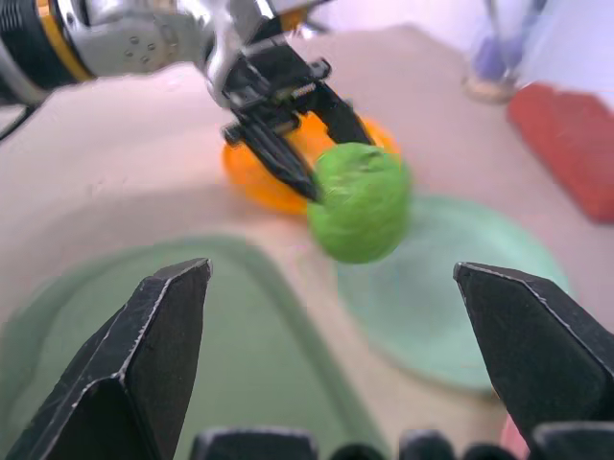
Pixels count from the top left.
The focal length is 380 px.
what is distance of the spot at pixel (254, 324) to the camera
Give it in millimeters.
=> Close to 281 mm.
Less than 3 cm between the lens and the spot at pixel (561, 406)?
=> Nope.
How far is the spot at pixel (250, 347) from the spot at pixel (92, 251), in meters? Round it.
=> roughly 0.17 m
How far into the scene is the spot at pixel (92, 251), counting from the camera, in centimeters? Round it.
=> It's roughly 33 cm from the lens.
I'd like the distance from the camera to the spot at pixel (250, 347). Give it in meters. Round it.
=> About 0.27 m.
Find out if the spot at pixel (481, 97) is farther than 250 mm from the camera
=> Yep.
